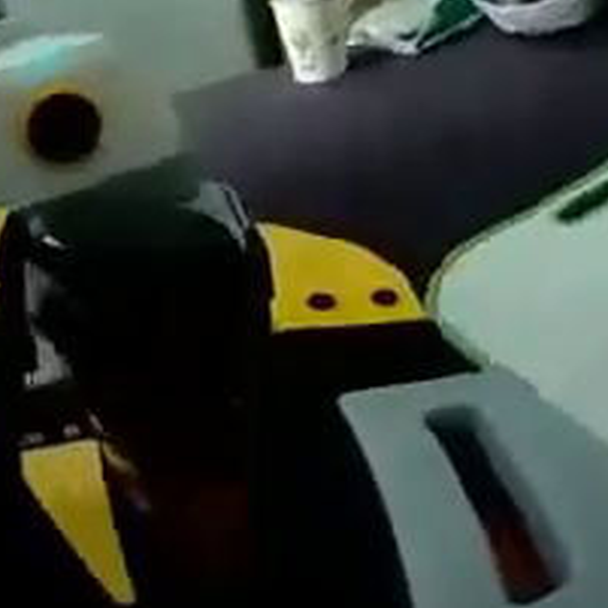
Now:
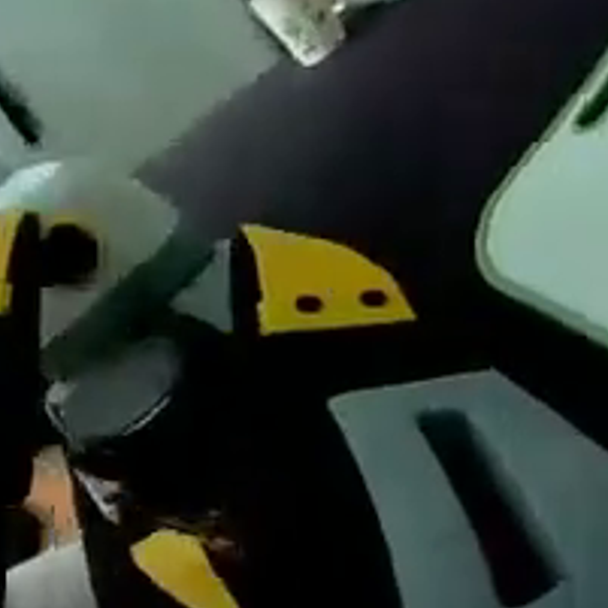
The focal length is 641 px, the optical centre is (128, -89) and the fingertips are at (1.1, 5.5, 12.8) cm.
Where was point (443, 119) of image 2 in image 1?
[423, 170]
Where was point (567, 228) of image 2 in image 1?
[522, 302]
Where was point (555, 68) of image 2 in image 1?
[546, 162]
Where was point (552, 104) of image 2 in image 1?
[539, 191]
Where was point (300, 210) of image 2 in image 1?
[264, 205]
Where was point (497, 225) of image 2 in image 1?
[453, 277]
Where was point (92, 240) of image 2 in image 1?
[96, 117]
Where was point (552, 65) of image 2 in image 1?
[544, 159]
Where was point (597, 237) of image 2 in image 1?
[548, 317]
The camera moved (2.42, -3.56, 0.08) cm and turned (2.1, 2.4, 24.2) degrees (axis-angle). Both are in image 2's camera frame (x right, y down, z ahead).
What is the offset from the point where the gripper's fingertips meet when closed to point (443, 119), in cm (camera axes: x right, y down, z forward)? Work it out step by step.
In image 1: (423, 170)
Lens distortion: too large to triangulate
Depth ≈ 30.0 cm
Right of the camera ≈ 16.8 cm
Down from the camera ≈ 11.1 cm
From the fingertips = (right, down, depth) − fingertips = (16.8, 11.1, 30.0) − (1.1, 5.5, 12.8) = (15.7, 5.6, 17.2) cm
Between the fingers? no
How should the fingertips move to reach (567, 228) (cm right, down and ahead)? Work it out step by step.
In image 1: (522, 302)
Lens distortion: too large to triangulate
Depth ≈ 16.3 cm
Right of the camera ≈ 15.2 cm
Down from the camera ≈ 11.0 cm
From the fingertips = (right, down, depth) − fingertips = (15.2, 11.0, 16.3) − (1.1, 5.5, 12.8) = (14.1, 5.5, 3.5) cm
Between the fingers? no
